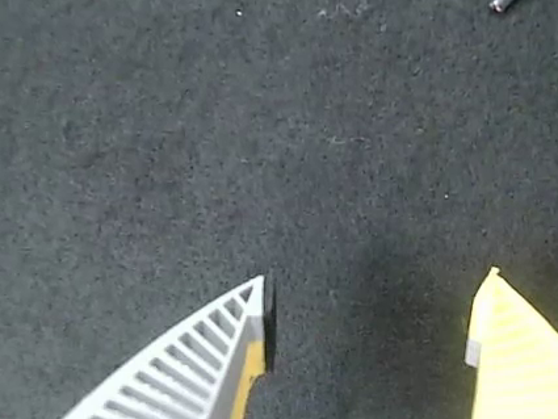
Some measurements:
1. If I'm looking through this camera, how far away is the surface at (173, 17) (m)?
Roughly 0.166 meters.
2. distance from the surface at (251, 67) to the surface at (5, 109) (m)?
Roughly 0.070 meters.
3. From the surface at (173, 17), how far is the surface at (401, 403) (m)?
Roughly 0.120 meters.
